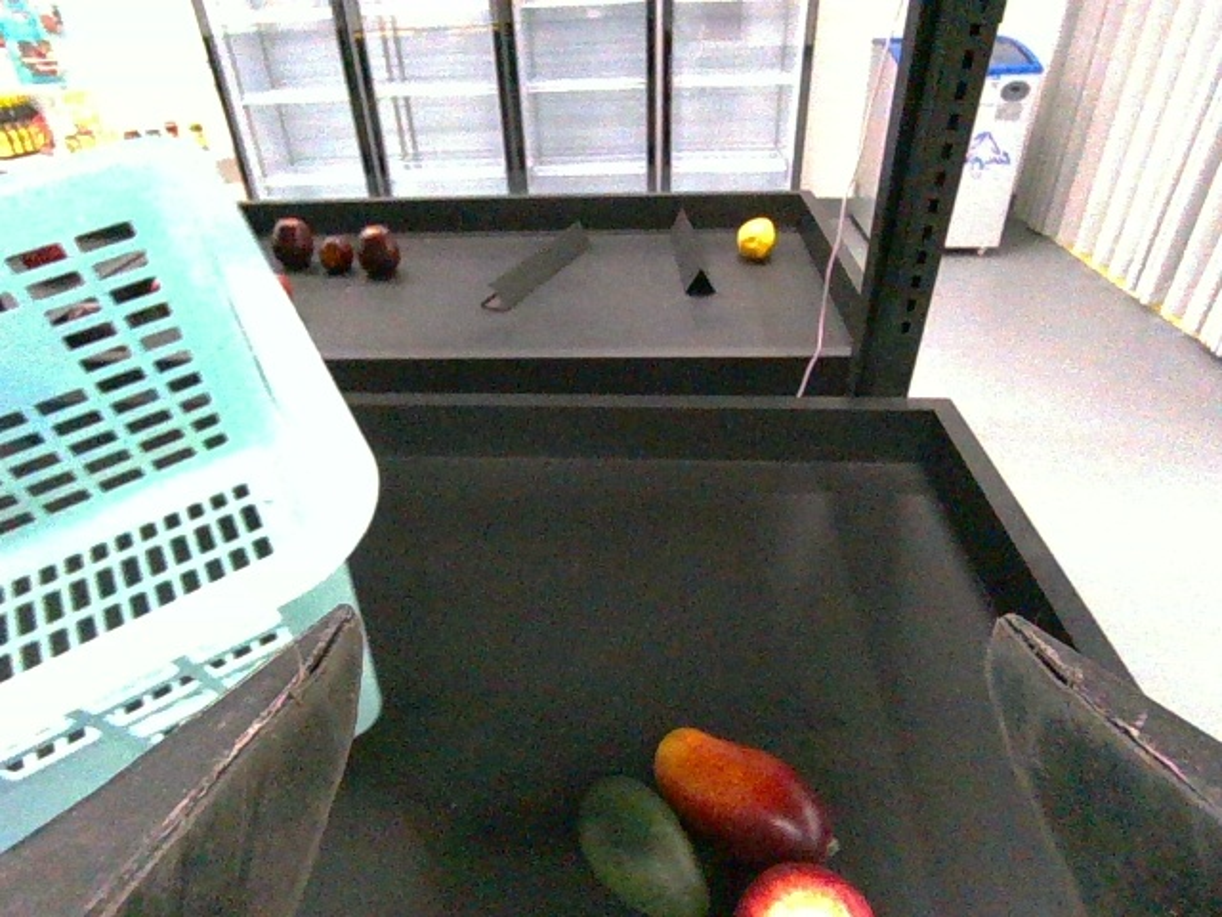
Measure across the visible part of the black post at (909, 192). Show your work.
True span ~ 7.3 cm
Edges: (880, 185), (954, 203)
Apparent span = sqrt((954 - 880)**2 + (203 - 185)**2) = 76 px
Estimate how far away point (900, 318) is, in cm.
80.4
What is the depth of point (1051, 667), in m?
0.086
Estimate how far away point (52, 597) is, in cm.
42.9
